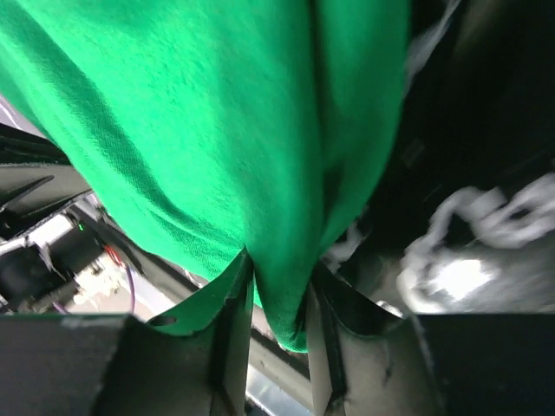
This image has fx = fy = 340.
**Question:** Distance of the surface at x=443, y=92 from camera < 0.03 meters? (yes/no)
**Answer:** No

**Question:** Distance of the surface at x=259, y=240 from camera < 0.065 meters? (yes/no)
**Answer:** No

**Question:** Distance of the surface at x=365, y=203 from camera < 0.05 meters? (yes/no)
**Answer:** No

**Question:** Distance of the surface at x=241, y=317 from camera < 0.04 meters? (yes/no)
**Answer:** No

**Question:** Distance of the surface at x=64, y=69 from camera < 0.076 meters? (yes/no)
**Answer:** No

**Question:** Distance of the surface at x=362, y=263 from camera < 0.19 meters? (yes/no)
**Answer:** Yes

